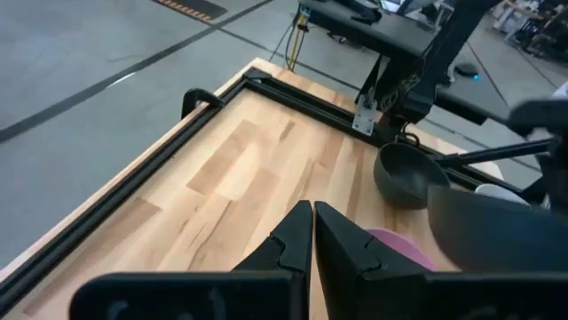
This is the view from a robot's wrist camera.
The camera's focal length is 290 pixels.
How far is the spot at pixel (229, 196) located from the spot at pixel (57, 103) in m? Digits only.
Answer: 1.69
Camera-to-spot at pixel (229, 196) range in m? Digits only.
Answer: 0.47
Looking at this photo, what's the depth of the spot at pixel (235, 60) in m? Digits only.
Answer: 2.48
